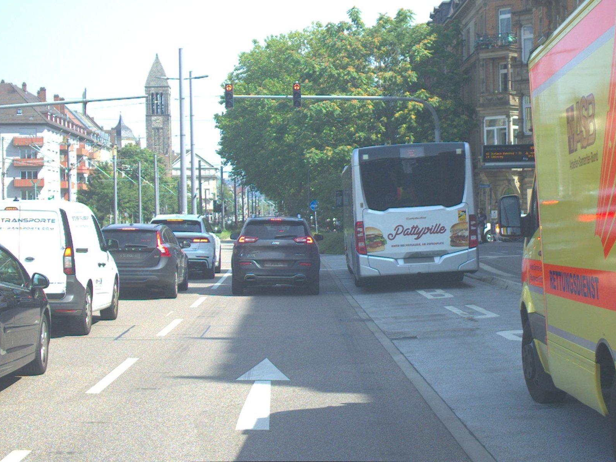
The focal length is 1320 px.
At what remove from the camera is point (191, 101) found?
6537 cm

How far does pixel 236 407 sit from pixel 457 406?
1.84m

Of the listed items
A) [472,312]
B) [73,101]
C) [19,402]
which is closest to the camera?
[19,402]

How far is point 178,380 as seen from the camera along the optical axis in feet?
41.7

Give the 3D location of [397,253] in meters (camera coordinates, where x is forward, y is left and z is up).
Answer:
(26.98, -1.83, -0.46)

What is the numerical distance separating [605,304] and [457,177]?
1983 cm

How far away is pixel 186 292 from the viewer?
26.0m

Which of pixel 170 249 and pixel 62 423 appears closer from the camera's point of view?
pixel 62 423

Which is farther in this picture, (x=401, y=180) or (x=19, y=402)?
(x=401, y=180)

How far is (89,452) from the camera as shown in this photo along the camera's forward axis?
28.5 ft

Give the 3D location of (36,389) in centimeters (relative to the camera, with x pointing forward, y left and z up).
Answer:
(1192, 246, -143)

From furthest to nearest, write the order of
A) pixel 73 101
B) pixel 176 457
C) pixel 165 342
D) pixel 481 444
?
1. pixel 73 101
2. pixel 165 342
3. pixel 481 444
4. pixel 176 457

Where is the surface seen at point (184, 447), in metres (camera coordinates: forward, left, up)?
(8.86, 0.83, -1.45)

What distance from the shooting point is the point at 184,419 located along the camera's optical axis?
10074 millimetres

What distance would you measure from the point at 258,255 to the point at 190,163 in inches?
1544

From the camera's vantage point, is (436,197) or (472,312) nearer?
(472,312)

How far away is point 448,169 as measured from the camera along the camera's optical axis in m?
26.9

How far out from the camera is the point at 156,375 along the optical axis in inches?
512

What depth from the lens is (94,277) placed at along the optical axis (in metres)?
17.3

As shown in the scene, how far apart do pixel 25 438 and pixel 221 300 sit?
53.0 ft

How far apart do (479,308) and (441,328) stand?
3.45 m

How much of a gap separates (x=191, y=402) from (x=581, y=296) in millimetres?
4167

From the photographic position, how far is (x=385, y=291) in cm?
2741
